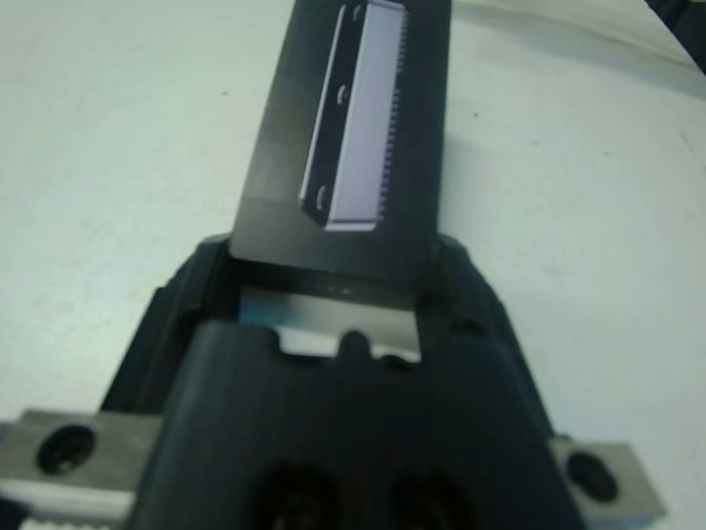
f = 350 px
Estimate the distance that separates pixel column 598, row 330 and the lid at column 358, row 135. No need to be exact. 0.11 metres.
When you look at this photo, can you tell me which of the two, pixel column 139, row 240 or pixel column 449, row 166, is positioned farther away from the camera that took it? Pixel column 449, row 166.
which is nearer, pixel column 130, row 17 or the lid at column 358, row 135 The lid at column 358, row 135.
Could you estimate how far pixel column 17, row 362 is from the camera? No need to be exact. 0.09 metres.
